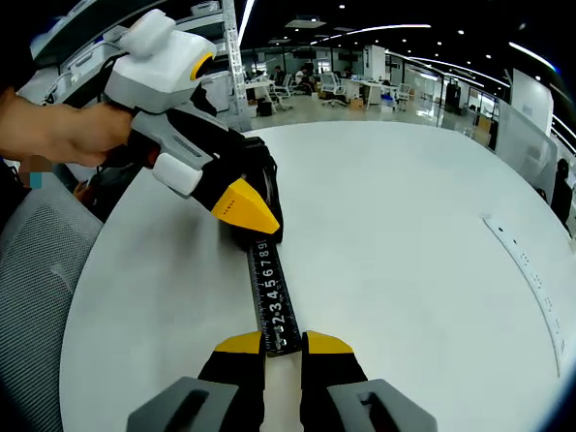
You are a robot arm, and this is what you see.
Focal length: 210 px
If I'm looking through this camera, how far away is pixel (410, 80), in centimeters? Digits only.
Answer:
376.6
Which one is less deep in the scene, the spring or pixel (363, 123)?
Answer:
Can't see any spring
Point to a black tape measure case.
Answer:
(260, 182)
please estimate depth for pixel (148, 163)
(in centimeters) Digits only.
Answer:
12.2
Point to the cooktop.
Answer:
No cooktop in view
